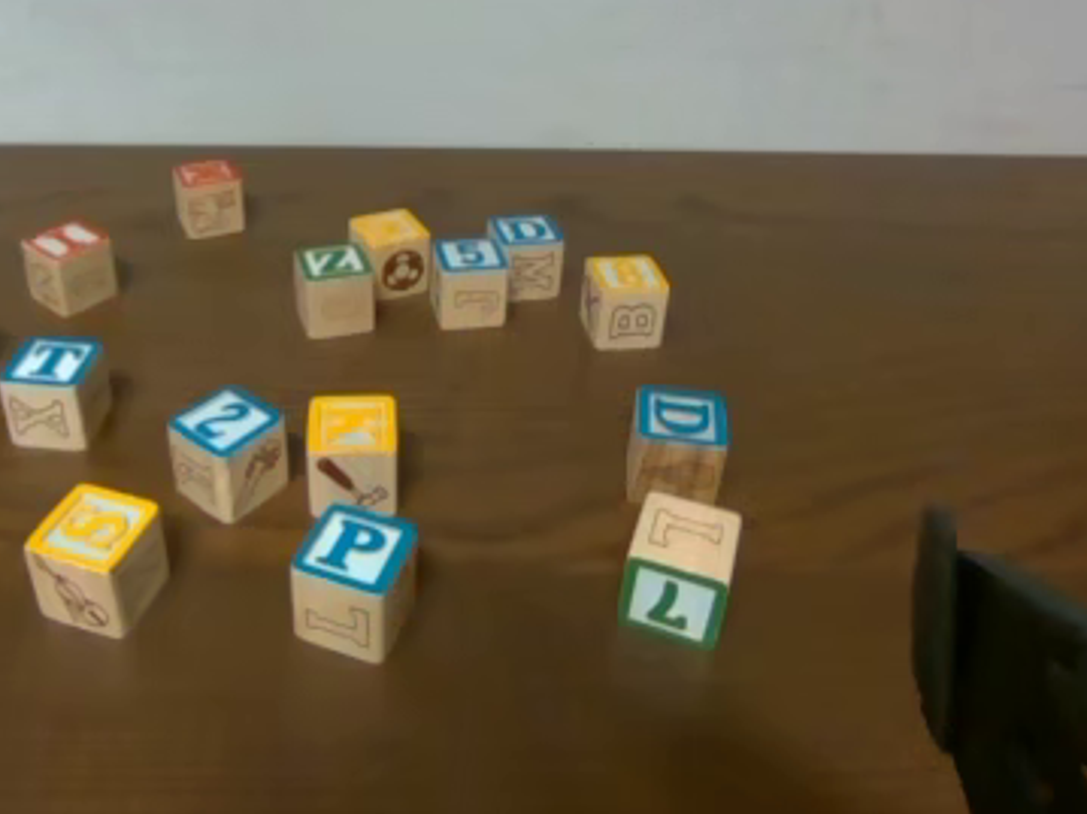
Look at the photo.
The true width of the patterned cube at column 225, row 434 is two inches.
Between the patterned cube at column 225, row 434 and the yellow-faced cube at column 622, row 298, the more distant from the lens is the yellow-faced cube.
